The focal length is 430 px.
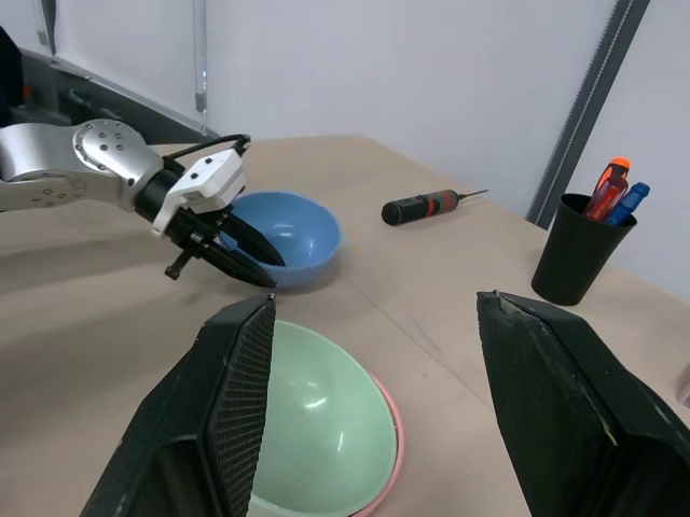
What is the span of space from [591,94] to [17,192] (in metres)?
0.90

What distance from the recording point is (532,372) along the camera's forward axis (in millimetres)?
71

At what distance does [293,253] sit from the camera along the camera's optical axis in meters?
0.48

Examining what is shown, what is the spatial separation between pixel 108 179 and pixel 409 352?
0.979ft

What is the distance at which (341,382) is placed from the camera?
1.029 feet

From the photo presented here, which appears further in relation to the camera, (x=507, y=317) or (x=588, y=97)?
(x=588, y=97)

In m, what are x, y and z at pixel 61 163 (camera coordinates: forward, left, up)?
(0.323, 0.213, 0.073)

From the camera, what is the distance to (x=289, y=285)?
17.07 inches

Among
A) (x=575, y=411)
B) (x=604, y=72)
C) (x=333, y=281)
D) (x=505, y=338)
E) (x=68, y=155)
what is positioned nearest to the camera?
(x=575, y=411)

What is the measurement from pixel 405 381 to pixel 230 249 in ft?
0.64

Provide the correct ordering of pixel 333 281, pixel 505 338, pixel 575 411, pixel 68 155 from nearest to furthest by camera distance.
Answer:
pixel 575 411 < pixel 505 338 < pixel 68 155 < pixel 333 281

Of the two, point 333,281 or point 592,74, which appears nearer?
point 333,281

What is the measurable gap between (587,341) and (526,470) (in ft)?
0.08

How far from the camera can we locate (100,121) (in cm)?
35.8

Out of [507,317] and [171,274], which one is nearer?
[507,317]

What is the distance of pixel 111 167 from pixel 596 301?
21.86 inches

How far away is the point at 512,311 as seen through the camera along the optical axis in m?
0.09

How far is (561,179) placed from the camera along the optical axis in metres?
0.83

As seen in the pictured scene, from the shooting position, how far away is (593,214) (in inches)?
18.24

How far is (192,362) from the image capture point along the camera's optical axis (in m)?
0.07

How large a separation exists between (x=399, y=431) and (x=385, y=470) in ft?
0.14

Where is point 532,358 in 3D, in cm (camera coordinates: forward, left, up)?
(7.2, -3.3, -1.7)

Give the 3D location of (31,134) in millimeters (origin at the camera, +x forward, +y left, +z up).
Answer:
(322, 235, 95)
